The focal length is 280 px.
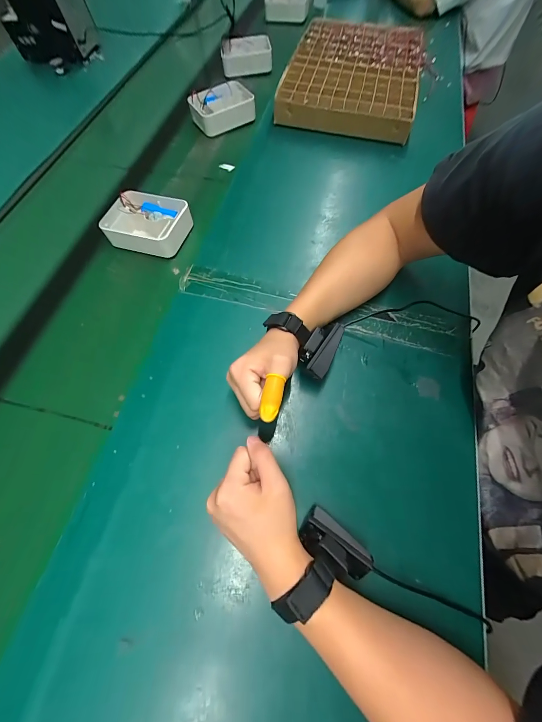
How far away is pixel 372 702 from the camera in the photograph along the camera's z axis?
21.8 centimetres

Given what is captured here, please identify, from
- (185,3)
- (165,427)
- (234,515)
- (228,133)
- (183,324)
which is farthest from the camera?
(185,3)

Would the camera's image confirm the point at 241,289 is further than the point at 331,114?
No

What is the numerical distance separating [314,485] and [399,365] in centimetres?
20.2

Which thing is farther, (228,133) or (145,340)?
(228,133)

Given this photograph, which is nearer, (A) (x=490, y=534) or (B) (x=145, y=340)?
(A) (x=490, y=534)

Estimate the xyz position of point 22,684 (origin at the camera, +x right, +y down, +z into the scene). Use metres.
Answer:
(-0.226, 0.294, 0.255)

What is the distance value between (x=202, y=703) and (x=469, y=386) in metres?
0.446

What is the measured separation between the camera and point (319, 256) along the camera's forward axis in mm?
464

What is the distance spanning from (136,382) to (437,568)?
41.5 centimetres

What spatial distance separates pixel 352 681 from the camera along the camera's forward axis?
0.225 metres

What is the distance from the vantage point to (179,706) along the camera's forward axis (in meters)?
0.254

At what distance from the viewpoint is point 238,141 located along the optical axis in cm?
60.0

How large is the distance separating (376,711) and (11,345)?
58.9 centimetres

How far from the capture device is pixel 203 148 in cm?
59.6

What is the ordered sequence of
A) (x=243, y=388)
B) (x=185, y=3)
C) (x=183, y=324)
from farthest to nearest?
(x=185, y=3) > (x=183, y=324) > (x=243, y=388)

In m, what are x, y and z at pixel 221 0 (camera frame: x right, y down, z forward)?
(-0.156, -1.137, 0.886)

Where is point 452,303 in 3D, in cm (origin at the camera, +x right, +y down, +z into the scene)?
(28.9, -9.2, 44.9)

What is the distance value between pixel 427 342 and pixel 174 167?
1.988 feet

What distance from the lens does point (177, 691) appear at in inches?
10.14

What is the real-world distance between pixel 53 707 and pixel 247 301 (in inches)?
18.13

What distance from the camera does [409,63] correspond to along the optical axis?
2.079ft

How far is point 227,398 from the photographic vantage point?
375 mm
